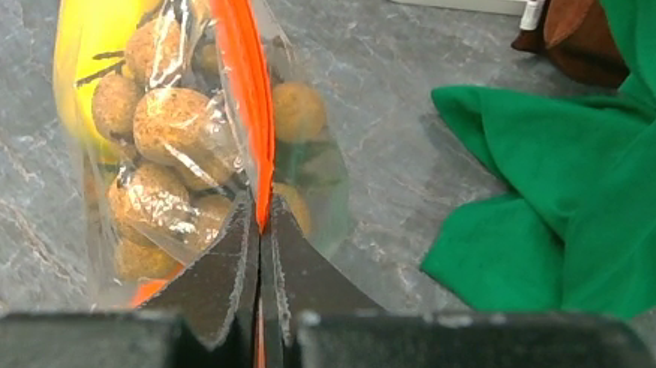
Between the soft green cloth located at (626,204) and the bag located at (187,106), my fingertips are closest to the bag.
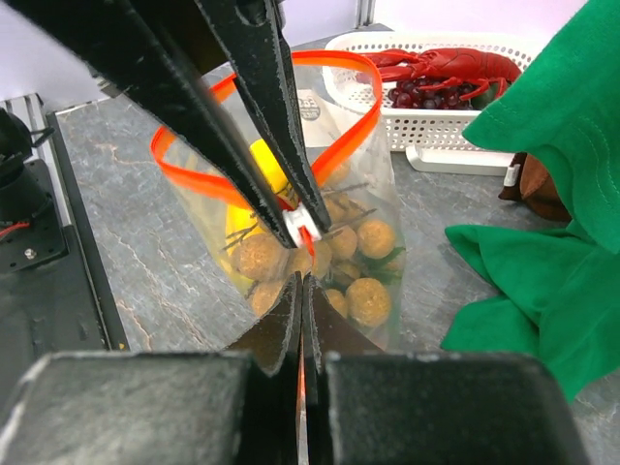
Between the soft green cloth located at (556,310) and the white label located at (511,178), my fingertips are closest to the soft green cloth.
